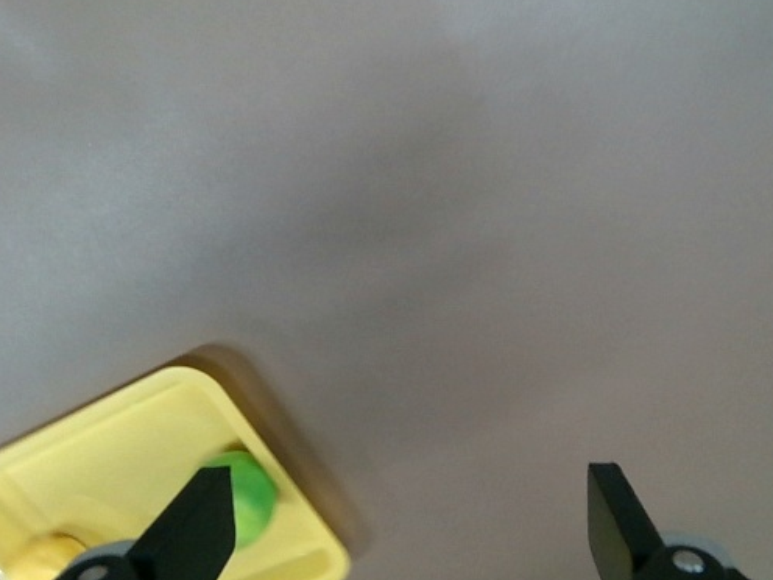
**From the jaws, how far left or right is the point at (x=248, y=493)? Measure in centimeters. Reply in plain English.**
It comes to 16.2 centimetres left.

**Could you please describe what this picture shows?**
The picture shows a plain greyish surface with a yellow tray in the lower left holding a green object and a yellow object, and two black gripper fingers at the bottom edge.

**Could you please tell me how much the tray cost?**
Sorry, I can't tell its price from the photo.

